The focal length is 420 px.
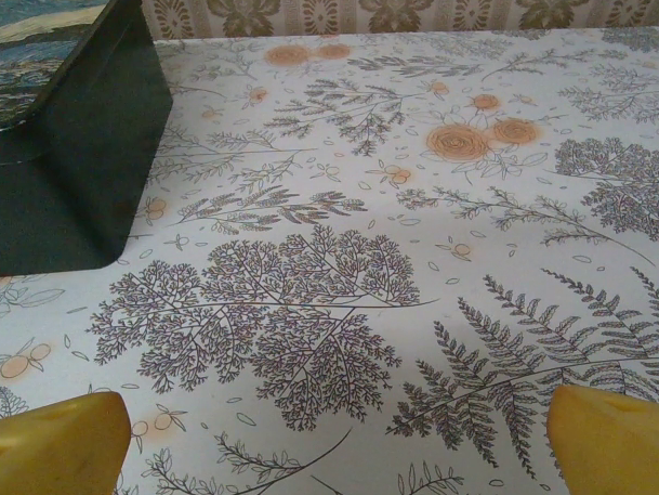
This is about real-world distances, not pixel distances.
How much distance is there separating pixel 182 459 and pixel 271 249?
10.6 centimetres

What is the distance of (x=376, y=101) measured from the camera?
315 millimetres

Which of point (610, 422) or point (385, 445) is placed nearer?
point (610, 422)

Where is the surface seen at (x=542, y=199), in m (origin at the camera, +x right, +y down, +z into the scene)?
(0.122, -0.027, 0.239)

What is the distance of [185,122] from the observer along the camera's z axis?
1.009 feet

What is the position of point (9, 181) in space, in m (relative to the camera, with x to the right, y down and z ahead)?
(-0.132, -0.027, 0.173)

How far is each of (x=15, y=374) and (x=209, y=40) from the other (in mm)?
330

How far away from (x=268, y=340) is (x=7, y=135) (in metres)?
0.13

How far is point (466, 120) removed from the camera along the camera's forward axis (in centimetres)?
29.3

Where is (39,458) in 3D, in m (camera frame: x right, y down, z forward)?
(-0.047, 0.034, 0.068)

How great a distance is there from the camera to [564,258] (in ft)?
0.69

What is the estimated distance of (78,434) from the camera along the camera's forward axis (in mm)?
77

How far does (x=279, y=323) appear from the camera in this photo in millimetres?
195

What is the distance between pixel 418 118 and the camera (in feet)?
0.98

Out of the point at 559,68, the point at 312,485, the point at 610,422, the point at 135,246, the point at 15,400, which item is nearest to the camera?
the point at 610,422

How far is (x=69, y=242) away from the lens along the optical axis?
0.20 metres

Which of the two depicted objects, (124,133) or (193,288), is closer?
(193,288)

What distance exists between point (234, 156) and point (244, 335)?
13.4 centimetres

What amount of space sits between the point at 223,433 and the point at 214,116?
0.23m

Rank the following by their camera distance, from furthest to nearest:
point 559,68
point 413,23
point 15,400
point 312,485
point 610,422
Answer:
point 413,23 > point 559,68 > point 15,400 > point 312,485 > point 610,422

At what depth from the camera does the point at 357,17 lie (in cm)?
40.1

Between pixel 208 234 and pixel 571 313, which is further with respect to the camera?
pixel 208 234

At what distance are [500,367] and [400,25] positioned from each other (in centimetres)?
34.9
